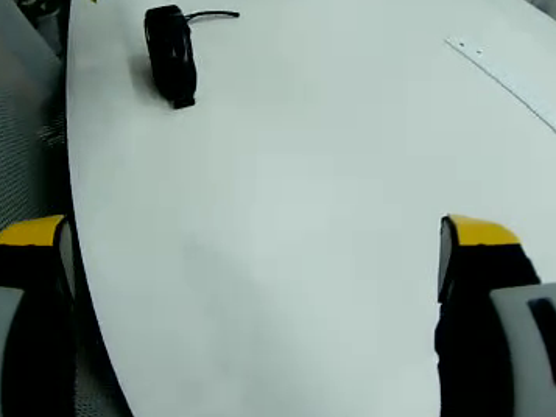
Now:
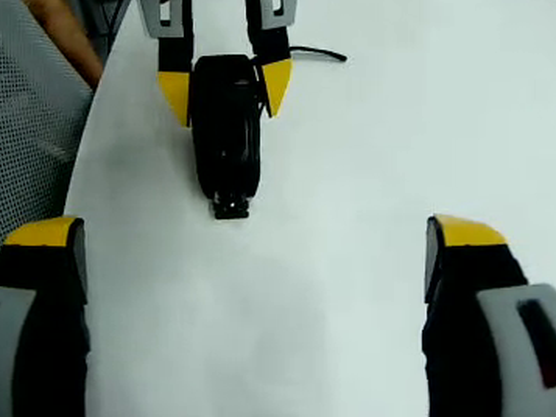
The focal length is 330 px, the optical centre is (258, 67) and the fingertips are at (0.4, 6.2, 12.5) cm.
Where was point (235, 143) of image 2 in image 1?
[180, 49]
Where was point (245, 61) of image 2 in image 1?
[176, 7]
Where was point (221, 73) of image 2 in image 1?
[163, 17]
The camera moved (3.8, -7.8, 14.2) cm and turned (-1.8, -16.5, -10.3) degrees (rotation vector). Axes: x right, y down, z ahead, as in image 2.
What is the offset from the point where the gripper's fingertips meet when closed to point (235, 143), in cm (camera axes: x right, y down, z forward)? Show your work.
Same point in image 1: (180, 49)
Lens distortion: small
With the camera's turn undone = (180, 49) rotated by (1.8, 16.5, 10.3) degrees = (281, 34)
Parallax in y = 34 − 143 = -109 px
Pixels from centre = 34 − 67 = -33 px
Depth = (focal length × move down − pixels from centre × move ahead) ÷ parallax = (330 × (-7.8) − (-33) × 14.2) ÷ (-109) = (-2574 − (-468.6)) ÷ (-109) = -2105.4 ÷ (-109) = 19.3 cm
Right of the camera ≈ -1.3 cm
Down from the camera ≈ 4.6 cm
Offset = (right, down, depth) − fingertips = (-1.3, 4.6, 19.3) − (0.4, 6.2, 12.5) = (-1.7, -1.6, 6.8) cm
Between the fingers? no
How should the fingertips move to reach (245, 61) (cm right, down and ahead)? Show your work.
Same point in image 1: (176, 7)
Lens distortion: small
With the camera's turn undone = (176, 7) rotated by (1.8, 16.5, 10.3) degrees = (285, -7)
Parallax in y = -7 − 61 = -68 px
Pixels from centre = -7 − 67 = -74 px
Depth = (focal length × move down − pixels from centre × move ahead) ÷ parallax = (330 × (-7.8) − (-74) × 14.2) ÷ (-68) = (-2574 − (-1050.8)) ÷ (-68) = -1523.2 ÷ (-68) = 22.4 cm
Right of the camera = (x − centre x) × depth ÷ focal length = (245 − 258) × 22.4 ÷ 330 = -0.9 cm
Down from the camera = (y − centre y) × depth ÷ focal length = (61 − 67) × 22.4 ÷ 330 = -0.4 cm
Offset = (right, down, depth) − fingertips = (-0.9, -0.4, 22.4) − (0.4, 6.2, 12.5) = (-1.3, -6.6, 9.9) cm
Between the fingers? no
